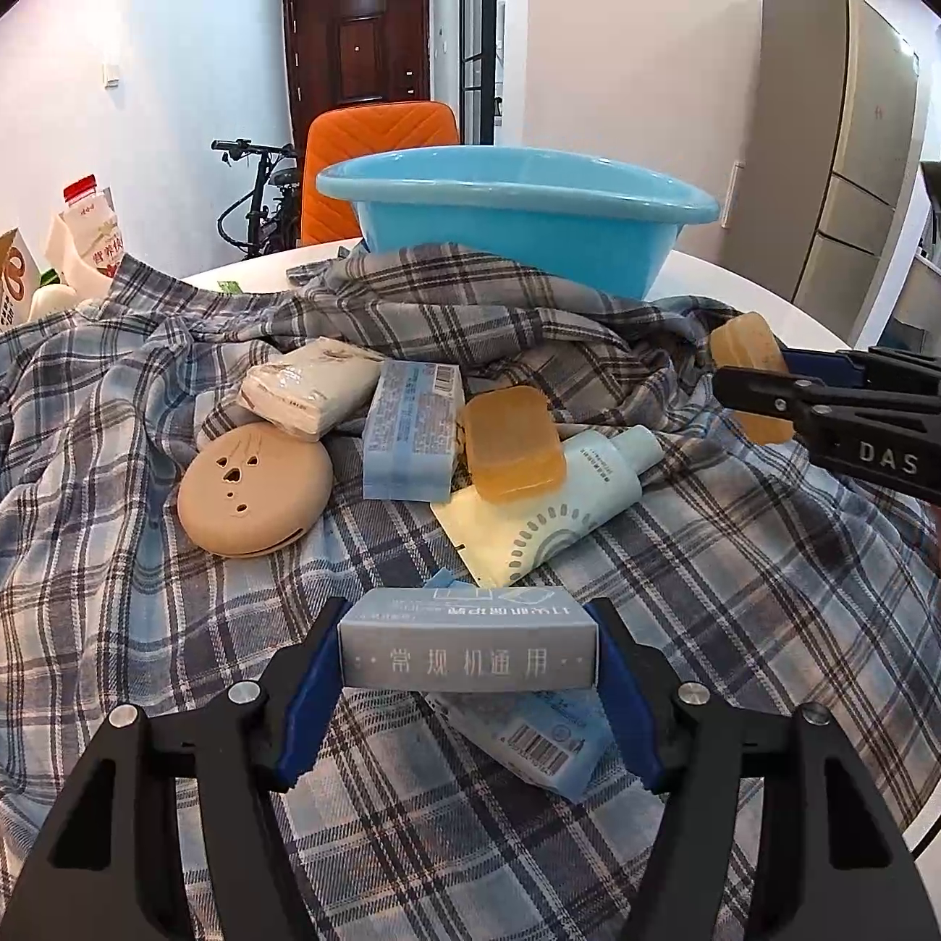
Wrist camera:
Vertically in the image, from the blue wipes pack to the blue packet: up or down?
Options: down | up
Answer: up
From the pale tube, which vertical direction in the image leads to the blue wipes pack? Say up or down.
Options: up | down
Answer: down
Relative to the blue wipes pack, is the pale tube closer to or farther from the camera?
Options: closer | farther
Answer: farther
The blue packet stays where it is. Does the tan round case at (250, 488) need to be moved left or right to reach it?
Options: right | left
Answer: right
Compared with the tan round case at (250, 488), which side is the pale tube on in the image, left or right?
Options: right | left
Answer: right
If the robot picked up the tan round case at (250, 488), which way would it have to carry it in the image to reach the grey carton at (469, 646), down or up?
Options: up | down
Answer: down
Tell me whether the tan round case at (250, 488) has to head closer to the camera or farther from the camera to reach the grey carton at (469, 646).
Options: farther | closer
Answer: closer
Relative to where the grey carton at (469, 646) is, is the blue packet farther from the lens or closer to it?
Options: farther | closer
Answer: farther
